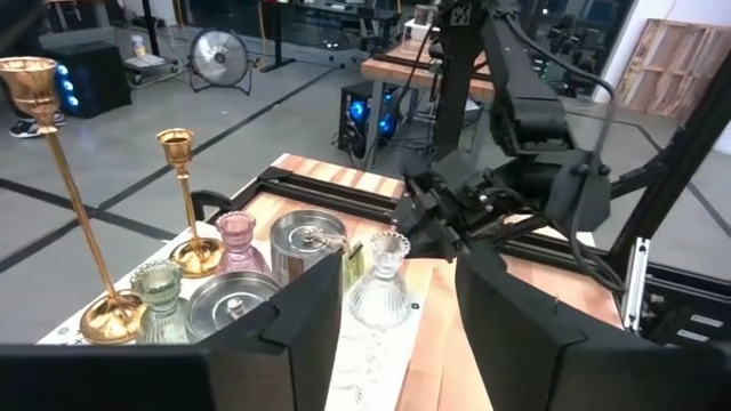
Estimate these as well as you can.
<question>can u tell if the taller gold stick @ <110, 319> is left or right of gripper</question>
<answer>left</answer>
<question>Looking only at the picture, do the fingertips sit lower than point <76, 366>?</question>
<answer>no</answer>
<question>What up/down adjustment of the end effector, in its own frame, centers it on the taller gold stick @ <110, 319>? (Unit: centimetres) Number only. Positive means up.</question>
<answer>-16.4</answer>
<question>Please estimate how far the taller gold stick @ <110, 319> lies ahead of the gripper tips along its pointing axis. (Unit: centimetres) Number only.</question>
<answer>19.6</answer>
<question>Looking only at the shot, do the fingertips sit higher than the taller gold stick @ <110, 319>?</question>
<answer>yes</answer>
